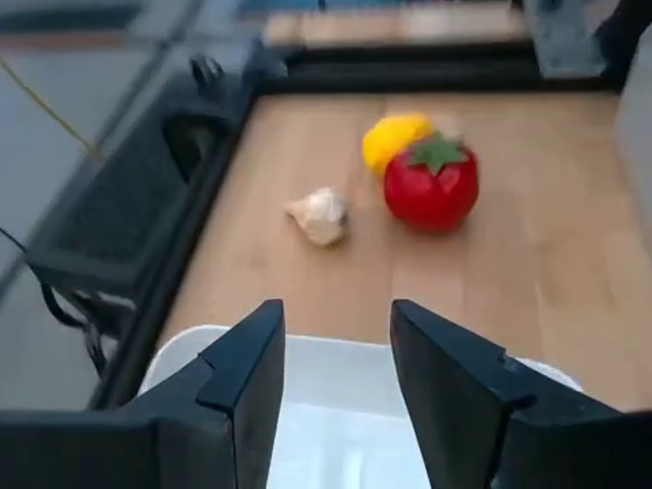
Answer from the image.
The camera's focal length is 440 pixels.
Q1. Copying the photo's arrangement of the garlic bulb and the tomato at column 431, row 182 onto a shelf, which side would the garlic bulb occupy, left or right?
A1. Left.

Q2. In image coordinates where x increases rightward, what sign, positive or negative, does the horizontal displacement from the tomato at column 431, row 182 to the garlic bulb have?
A2. Negative.

Q3. Rotate this image 180 degrees: would the garlic bulb then appear higher than the yellow fruit at column 395, row 136?
A3. Yes.

